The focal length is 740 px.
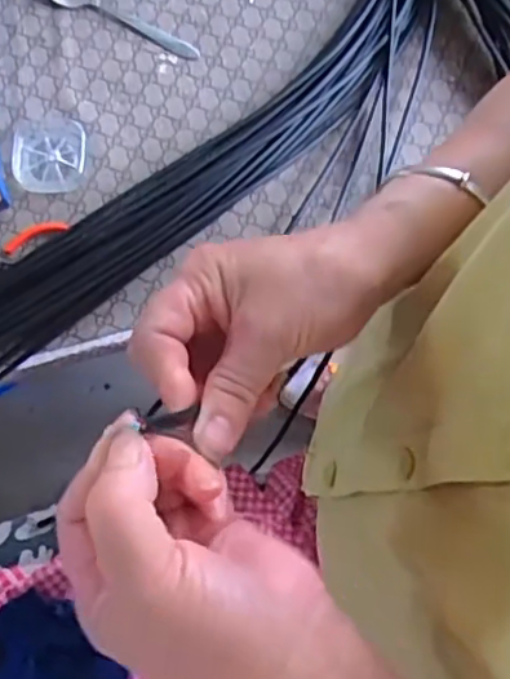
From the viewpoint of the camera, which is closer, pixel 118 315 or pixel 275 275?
pixel 275 275

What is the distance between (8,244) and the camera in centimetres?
55.4

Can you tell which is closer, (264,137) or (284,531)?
(264,137)

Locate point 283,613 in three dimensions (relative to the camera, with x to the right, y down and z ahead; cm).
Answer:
(0.8, 8.3, 24.9)

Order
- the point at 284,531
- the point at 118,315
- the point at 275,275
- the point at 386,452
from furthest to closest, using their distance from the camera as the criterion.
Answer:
the point at 284,531, the point at 118,315, the point at 386,452, the point at 275,275

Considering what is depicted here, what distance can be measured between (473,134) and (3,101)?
0.38 meters

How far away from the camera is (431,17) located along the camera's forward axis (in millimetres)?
587

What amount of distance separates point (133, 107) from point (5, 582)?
0.38m

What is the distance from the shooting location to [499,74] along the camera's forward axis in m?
0.59

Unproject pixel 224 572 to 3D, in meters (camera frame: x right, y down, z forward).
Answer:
(-0.010, 0.071, 0.246)

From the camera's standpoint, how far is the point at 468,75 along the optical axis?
59.1cm

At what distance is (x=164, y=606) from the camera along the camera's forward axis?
0.750ft

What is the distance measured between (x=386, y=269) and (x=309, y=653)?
0.483 feet

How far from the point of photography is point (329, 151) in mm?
581

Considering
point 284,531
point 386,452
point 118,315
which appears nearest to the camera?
point 386,452

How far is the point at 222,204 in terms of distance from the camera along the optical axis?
570 mm

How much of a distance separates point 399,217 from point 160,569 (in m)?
0.17

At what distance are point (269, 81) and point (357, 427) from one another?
32.9 cm

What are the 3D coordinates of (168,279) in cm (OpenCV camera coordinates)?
(-6.7, -4.7, 56.7)

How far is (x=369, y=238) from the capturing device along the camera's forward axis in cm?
31.4

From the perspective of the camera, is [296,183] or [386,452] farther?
[296,183]

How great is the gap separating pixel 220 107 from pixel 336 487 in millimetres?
331

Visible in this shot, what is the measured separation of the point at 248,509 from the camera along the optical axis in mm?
656
